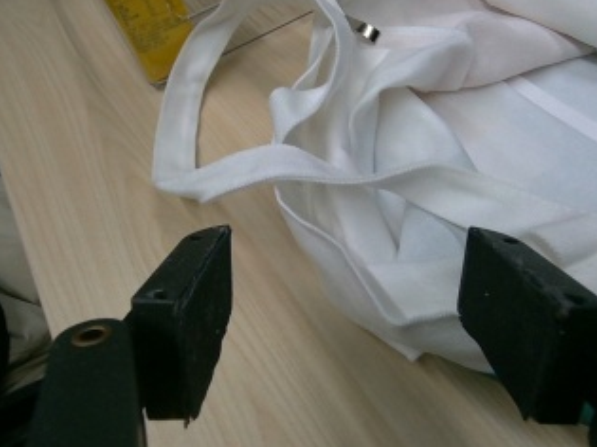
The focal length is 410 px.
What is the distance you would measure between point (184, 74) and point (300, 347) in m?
0.19

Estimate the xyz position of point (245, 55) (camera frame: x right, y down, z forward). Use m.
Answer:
(-0.038, -0.121, 0.297)

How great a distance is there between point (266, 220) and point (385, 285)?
8.4 cm

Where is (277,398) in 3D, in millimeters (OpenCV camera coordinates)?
(-9, 72, 170)

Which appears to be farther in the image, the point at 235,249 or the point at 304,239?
the point at 235,249

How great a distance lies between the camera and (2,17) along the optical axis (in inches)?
15.23

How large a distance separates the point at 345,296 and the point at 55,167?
216 millimetres

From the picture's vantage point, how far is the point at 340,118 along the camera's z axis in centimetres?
19.8

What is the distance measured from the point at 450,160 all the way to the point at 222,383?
0.14 metres

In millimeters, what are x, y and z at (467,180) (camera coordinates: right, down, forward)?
(68, -17, 165)

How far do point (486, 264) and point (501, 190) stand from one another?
0.274ft

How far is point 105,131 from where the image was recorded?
277mm

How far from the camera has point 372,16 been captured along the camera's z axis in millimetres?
255

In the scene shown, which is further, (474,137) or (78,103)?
(78,103)

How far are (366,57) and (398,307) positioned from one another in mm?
164

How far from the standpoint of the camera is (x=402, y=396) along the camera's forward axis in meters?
0.16

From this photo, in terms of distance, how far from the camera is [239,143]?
25.2 cm

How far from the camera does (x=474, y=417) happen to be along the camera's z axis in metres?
0.15

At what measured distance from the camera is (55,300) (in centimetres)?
21.4

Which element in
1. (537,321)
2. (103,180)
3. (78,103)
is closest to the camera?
(537,321)

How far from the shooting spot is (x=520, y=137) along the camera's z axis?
218 mm

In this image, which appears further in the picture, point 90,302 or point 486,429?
point 90,302

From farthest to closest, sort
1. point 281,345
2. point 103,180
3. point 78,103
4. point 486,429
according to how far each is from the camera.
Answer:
point 78,103 → point 103,180 → point 281,345 → point 486,429
